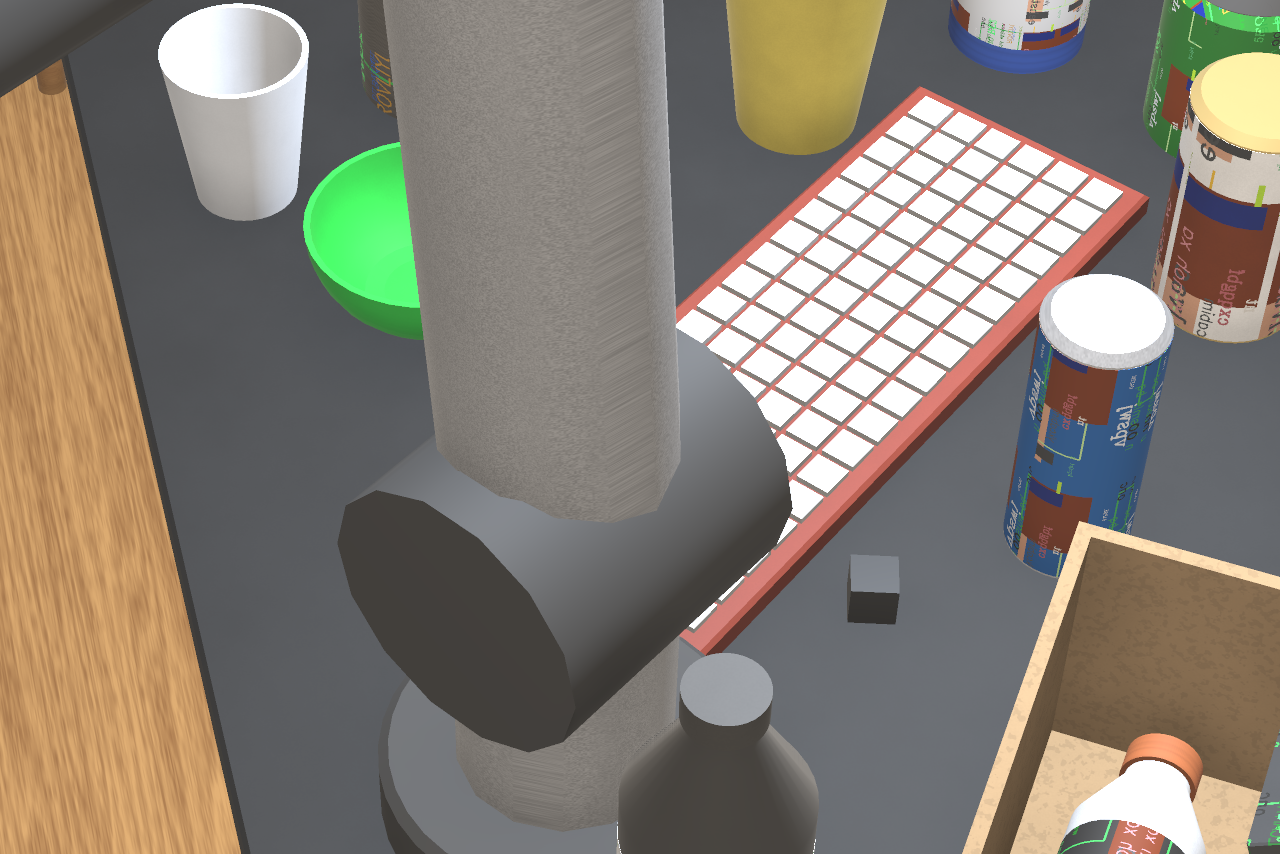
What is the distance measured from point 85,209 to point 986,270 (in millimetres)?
1591

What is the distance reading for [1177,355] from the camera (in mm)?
1327

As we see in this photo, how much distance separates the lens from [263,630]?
120.4 cm

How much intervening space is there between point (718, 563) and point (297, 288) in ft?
1.28

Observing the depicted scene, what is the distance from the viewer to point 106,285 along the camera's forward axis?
2.70 meters

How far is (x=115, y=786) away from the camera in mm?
2308

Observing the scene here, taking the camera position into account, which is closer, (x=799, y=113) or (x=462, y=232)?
(x=462, y=232)

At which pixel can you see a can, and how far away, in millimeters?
(1086, 415), 1157 millimeters

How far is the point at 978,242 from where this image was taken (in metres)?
1.35

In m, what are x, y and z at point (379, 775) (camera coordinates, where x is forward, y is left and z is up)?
(1.117, 0.099, -0.133)

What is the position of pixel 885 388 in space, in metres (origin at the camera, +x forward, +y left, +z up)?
(1.284, -0.108, 0.017)

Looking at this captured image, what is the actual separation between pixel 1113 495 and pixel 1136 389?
6.2 centimetres

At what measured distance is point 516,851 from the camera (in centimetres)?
108.9

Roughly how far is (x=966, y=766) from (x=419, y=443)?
11.15 inches

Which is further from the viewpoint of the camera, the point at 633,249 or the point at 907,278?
the point at 907,278

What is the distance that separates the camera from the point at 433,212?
2.955 feet

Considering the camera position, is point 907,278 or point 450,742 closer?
point 450,742

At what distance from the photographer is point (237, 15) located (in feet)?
4.44
